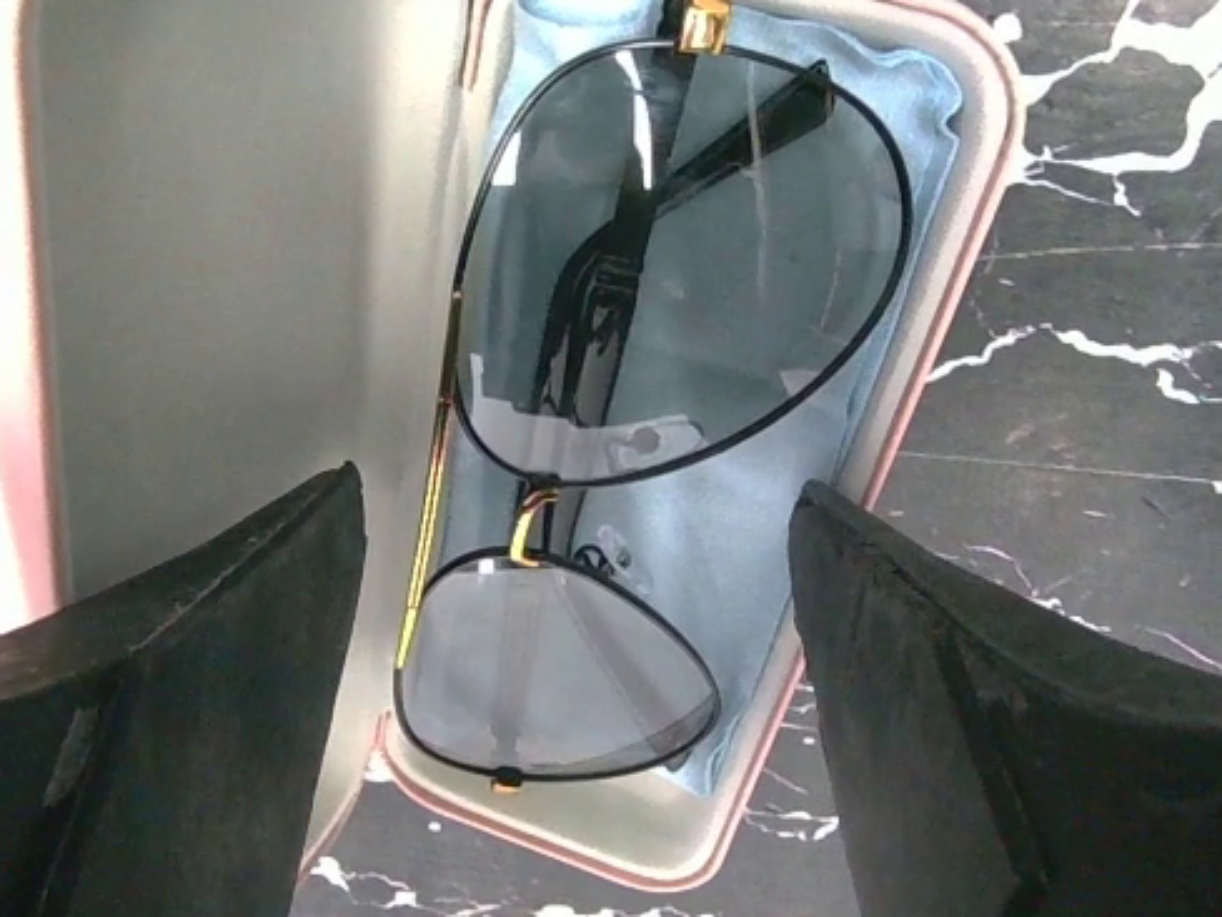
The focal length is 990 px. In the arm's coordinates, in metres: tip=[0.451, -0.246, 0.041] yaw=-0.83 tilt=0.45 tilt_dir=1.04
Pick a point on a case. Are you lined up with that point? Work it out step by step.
Case: pixel (201, 78)
Spot straight below the gripper: (567, 483)
Gap right in the image ~ -0.032 m
Gap up in the image ~ 0.066 m
Image right, in the arm's axes = (cos(yaw), sin(yaw)) = (cos(-0.83), sin(-0.83)) = (0.675, -0.738)
Image up, in the arm's axes = (-sin(yaw), cos(yaw)) = (0.738, 0.675)
Move = gap right * image right + gap up * image up = -0.032 * (0.675, -0.738) + 0.066 * (0.738, 0.675) = (0.027, 0.068) m
New position = tip + move = (0.451, -0.246) + (0.027, 0.068) = (0.478, -0.178) m
Length of the move = sqrt(0.027**2 + 0.068**2) = 0.073 m
Lined up (within 0.02 m)? 0.073 >= 0.02, so no
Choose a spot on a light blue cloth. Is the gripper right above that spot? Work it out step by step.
Light blue cloth: pixel (702, 529)
Spot straight below the gripper: (567, 483)
Gap right in the image ~ 0.020 m
Gap up in the image ~ -0.010 m
Image right, in the arm's axes = (cos(yaw), sin(yaw)) = (cos(-0.83), sin(-0.83)) = (0.675, -0.738)
Image up, in the arm's axes = (-sin(yaw), cos(yaw)) = (0.738, 0.675)
Move = gap right * image right + gap up * image up = 0.020 * (0.675, -0.738) + (-0.010) * (0.738, 0.675) = (0.006, -0.022) m
New position = tip + move = (0.451, -0.246) + (0.006, -0.022) = (0.457, -0.268) m
Length of the move = sqrt(0.006**2 + (-0.022)**2) = 0.023 m
Lined up (within 0.02 m)? 0.023 >= 0.02, so no
